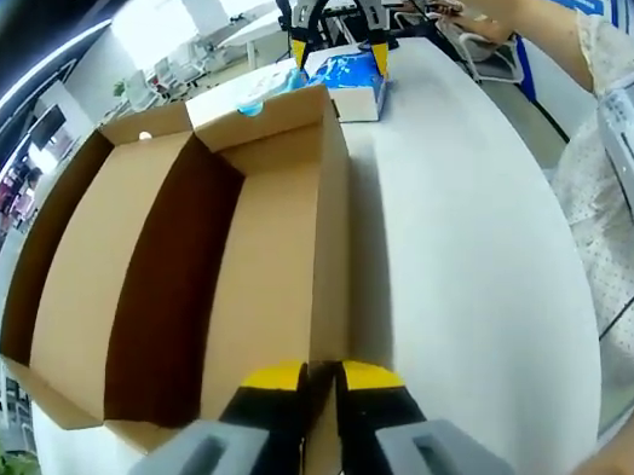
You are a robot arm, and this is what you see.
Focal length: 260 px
Which of these is closer to the viewer: the spot at x=138, y=278 or the open shoe box at x=275, y=260?
The spot at x=138, y=278.
How much farther from the viewer is the spot at x=270, y=262 than the spot at x=160, y=243? A rough figure will do.
About 4 centimetres.
Measure how far the spot at x=483, y=219 and the spot at x=427, y=413 are from each other. A rough figure will do.
About 16 centimetres.
how far is the spot at x=138, y=278 from the spot at x=270, y=262 in real life
A rough figure will do.
About 12 centimetres.
From the camera's point of view, which is nearer: the spot at x=427, y=413 or the spot at x=520, y=187?
The spot at x=427, y=413.
Please estimate how far the open shoe box at x=275, y=260 lies from the spot at x=520, y=187. A rough figure will do.
About 25 centimetres.
